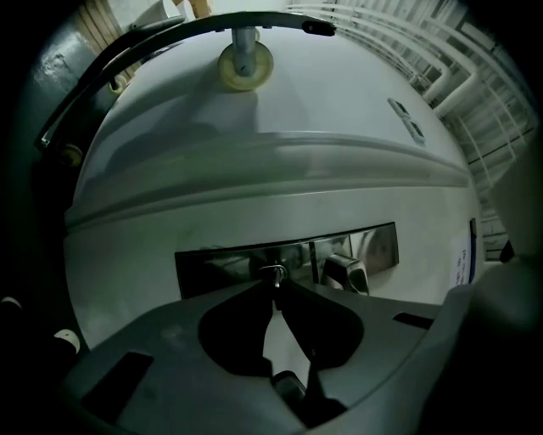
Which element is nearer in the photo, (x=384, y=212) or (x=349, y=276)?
(x=349, y=276)

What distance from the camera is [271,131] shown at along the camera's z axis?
208 mm

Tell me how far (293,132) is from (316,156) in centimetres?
5.8

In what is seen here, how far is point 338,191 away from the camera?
6.56 inches

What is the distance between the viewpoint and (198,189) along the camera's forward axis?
0.566 ft

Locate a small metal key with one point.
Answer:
[276,279]

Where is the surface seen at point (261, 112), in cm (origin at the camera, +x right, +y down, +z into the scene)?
(-2.5, -21.5, 22.1)

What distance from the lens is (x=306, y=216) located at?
0.519ft

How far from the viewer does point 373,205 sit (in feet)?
0.537

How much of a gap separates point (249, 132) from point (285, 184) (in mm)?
120

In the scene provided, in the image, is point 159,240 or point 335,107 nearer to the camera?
point 159,240

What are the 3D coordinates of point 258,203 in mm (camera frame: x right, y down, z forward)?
(-19, -17, 160)

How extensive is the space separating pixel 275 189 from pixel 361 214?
4.91 inches

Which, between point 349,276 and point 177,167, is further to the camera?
point 177,167

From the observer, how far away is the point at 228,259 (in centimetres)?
13.8

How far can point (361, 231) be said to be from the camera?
0.148 m

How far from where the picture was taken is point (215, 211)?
15.7 cm

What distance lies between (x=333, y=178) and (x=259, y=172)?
0.358ft

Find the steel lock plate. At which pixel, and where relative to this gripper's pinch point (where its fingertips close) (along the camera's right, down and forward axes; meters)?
(221, 264), offset (-0.068, 0.002, 0.027)
